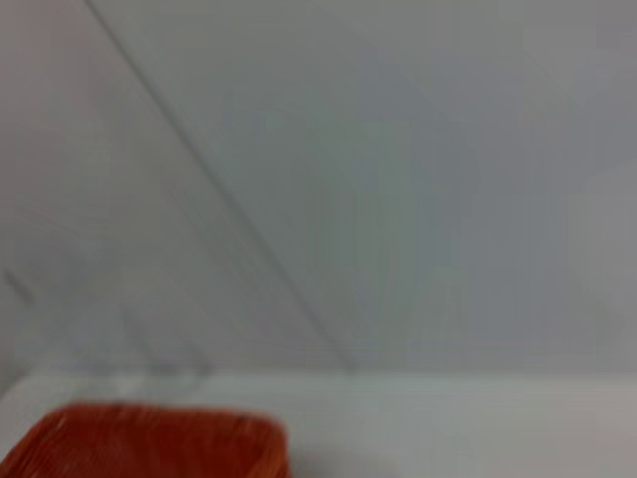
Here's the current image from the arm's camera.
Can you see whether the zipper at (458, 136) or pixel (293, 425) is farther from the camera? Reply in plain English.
The camera can't see the zipper from here.

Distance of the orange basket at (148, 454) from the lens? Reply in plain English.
52.8 cm, roughly.

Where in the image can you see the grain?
I can't find the grain in this picture.

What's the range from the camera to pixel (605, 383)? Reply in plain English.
Roughly 47.6 cm.

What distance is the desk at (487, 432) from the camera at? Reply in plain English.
Maybe 47.3 cm.

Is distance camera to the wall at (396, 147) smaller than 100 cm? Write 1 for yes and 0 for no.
1

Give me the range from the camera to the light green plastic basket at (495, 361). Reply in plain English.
I can't answer that: there isn't a light green plastic basket in the photo.

